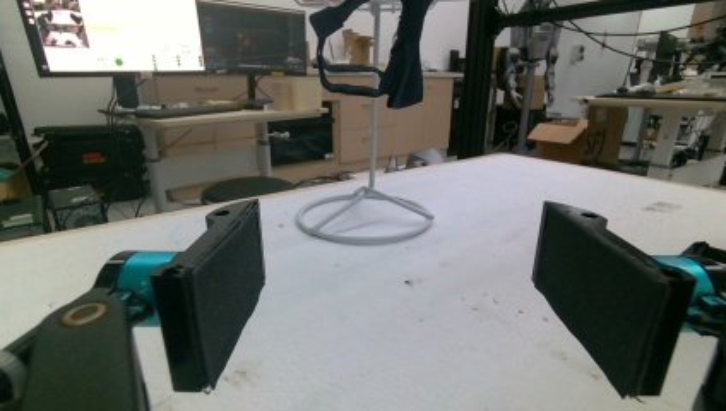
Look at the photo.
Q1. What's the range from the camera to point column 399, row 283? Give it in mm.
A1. about 263 mm

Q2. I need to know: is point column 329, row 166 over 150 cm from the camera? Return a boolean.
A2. true

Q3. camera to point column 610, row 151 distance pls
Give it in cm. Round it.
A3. about 230 cm

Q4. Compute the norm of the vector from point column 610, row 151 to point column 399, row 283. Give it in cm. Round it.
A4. about 256 cm

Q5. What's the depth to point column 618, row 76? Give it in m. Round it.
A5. about 4.58 m

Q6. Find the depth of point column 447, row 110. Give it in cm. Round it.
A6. about 360 cm

